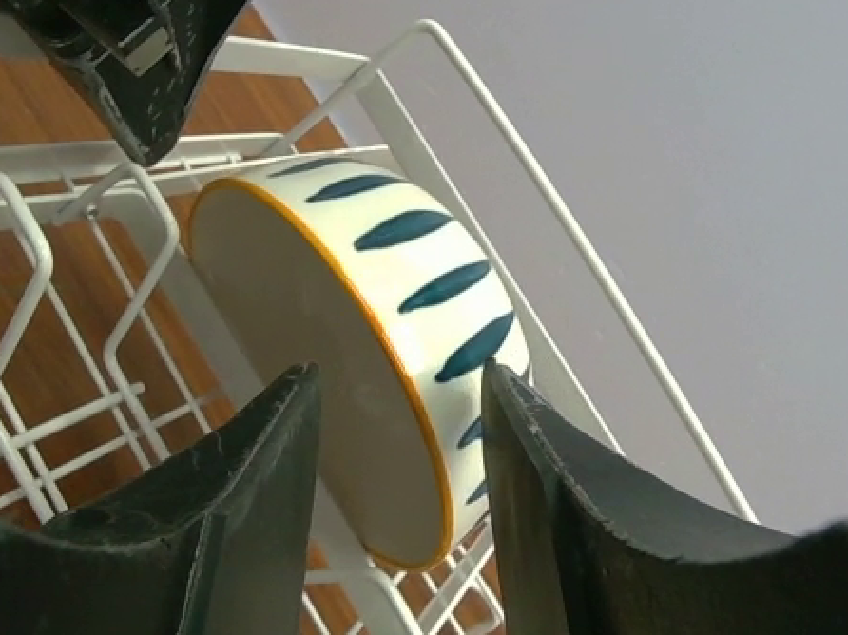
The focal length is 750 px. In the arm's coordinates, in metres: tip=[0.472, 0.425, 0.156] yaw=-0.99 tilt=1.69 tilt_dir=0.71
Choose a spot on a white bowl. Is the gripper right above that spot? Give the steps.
White bowl: pixel (333, 263)
Going straight down, the gripper lands at: (397, 379)
Error right in the image ≈ -0.020 m
Error up in the image ≈ 0.019 m
Image right, in the arm's axes = (cos(yaw), sin(yaw)) = (cos(-0.99), sin(-0.99)) = (0.549, -0.836)
Image up, in the arm's axes = (-sin(yaw), cos(yaw)) = (0.836, 0.549)
Move = error right × image right + error up × image up = -0.020 × (0.549, -0.836) + 0.019 × (0.836, 0.549) = (0.005, 0.027) m
Goal = tip + move = (0.472, 0.425) + (0.005, 0.027) = (0.477, 0.452) m
Distance to move = √(0.005² + 0.027²) = 0.027 m
Lined up (within 0.02 m)? 0.027 ≥ 0.02, so no
